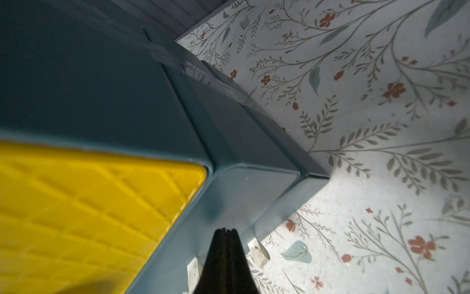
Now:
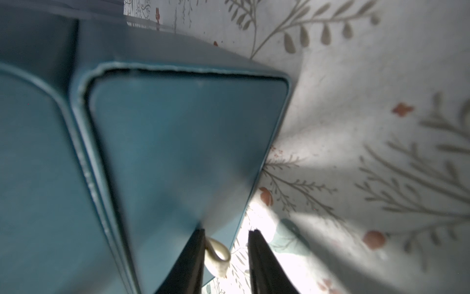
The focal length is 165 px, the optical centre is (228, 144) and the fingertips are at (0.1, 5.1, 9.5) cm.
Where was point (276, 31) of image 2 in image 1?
[326, 151]
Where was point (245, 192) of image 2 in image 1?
[275, 219]
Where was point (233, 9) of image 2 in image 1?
[304, 123]
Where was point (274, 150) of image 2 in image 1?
[306, 203]
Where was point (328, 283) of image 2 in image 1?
[317, 278]
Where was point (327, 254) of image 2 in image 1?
[321, 263]
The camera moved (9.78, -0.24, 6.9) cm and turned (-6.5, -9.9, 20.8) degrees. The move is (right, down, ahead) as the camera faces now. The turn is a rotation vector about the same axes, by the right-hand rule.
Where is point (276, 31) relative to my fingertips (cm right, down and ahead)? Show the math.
Same point in image 1: (326, 151)
Lens distortion: small
Corrected for the turn = (326, 151) rotated by (6.5, 9.9, -20.8) degrees = (362, 86)
Disparity in x = 362 - 276 = 86 px
Pixels from centre = 362 - 228 = 134 px
Depth = (focal length × move right - pixels from centre × move ahead) / disparity = (165 × 9.78 - 134 × 6.9) / 86 = (1613.7 - 924.6) / 86 = 689.1 / 86 = 8.0 cm
Right of the camera ≈ 2.4 cm
Down from the camera ≈ -5.1 cm
From the fingertips = (right, down, depth) - fingertips = (2.4, -5.1, 8.0) - (0.1, 5.1, 9.5) = (2.3, -10.2, -1.5) cm
Would closing now pinch that exact spot? no
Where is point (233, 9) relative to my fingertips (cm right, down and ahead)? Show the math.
Same point in image 1: (304, 123)
Lens distortion: small
Corrected for the turn = (304, 123) rotated by (6.5, 9.9, -20.8) degrees = (326, 66)
Disparity in x = 326 - 233 = 93 px
Pixels from centre = 326 - 228 = 98 px
Depth = (focal length × move right - pixels from centre × move ahead) / disparity = (165 × 9.78 - 98 × 6.9) / 93 = (1613.7 - 676.2) / 93 = 937.5 / 93 = 10.1 cm
Right of the camera ≈ 0.3 cm
Down from the camera ≈ -7.7 cm
From the fingertips = (right, down, depth) - fingertips = (0.3, -7.7, 10.1) - (0.1, 5.1, 9.5) = (0.2, -12.8, 0.6) cm
Would closing now pinch that exact spot? no
